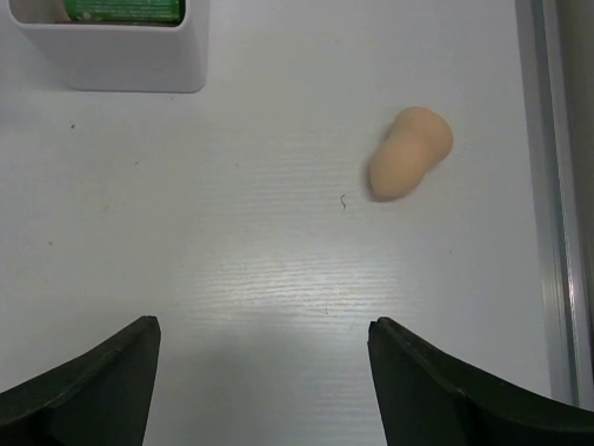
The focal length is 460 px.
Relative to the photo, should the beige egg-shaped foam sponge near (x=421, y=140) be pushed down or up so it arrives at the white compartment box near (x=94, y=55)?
up
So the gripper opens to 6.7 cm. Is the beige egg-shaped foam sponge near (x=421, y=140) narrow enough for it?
yes
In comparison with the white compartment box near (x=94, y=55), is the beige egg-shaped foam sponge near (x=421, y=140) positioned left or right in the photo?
right
